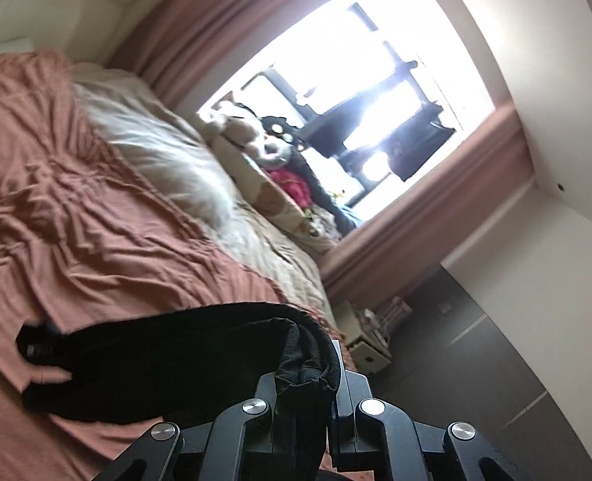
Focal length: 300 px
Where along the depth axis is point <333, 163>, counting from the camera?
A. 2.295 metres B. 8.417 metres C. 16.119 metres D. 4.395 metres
A.

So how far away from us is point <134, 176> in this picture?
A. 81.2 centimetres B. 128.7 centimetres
A.

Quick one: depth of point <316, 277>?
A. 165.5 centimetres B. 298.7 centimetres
A.

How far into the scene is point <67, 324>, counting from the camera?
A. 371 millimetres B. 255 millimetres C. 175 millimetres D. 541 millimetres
A.

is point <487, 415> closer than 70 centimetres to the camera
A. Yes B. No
B.

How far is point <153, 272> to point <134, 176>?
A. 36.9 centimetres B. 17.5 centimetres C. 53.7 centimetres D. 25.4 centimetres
A.

